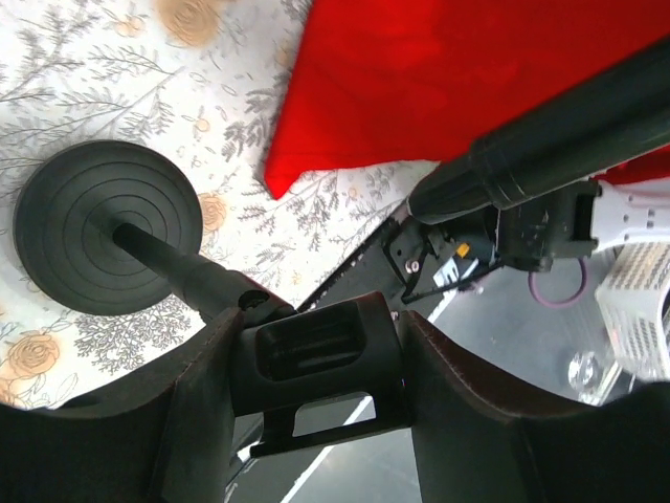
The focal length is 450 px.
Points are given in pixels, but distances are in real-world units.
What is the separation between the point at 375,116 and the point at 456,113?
0.079 m

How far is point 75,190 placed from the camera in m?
0.264

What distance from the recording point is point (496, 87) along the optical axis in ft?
1.325

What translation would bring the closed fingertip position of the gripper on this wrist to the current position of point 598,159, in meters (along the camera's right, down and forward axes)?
(0.095, -0.052, 0.007)

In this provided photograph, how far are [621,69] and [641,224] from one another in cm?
30.8

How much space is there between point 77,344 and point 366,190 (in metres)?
0.271

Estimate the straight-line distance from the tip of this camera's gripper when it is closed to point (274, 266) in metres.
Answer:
0.236

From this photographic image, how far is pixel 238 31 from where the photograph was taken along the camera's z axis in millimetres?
340

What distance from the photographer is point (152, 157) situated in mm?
291

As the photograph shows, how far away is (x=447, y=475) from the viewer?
0.299 feet

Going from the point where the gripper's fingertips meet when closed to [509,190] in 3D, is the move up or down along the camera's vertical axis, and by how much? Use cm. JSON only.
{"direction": "up", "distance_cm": 4.4}

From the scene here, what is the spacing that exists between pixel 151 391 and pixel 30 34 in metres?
0.285

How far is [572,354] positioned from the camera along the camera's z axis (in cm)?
71.1

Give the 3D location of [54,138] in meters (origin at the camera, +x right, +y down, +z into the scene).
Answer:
(-0.175, -0.070, 0.278)

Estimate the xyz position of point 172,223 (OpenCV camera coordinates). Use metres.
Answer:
(-0.109, -0.019, 0.300)

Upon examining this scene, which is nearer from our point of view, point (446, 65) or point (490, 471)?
point (490, 471)

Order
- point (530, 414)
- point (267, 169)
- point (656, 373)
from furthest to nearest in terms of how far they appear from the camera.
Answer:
point (656, 373) → point (267, 169) → point (530, 414)

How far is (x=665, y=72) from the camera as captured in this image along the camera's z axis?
5.53 inches

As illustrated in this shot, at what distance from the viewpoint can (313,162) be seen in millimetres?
384

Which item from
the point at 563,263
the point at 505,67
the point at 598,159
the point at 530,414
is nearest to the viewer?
the point at 530,414

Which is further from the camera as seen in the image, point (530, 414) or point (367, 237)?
point (367, 237)

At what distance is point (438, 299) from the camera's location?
50.3 cm

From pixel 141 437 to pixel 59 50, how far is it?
29.6 centimetres

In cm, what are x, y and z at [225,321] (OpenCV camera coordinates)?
(-3.1, 2.0, 12.7)

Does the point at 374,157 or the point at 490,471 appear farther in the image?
the point at 374,157

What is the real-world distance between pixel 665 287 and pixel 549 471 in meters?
0.759

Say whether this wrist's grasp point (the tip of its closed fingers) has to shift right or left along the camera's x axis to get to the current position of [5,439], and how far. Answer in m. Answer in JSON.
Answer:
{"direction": "left", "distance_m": 0.028}
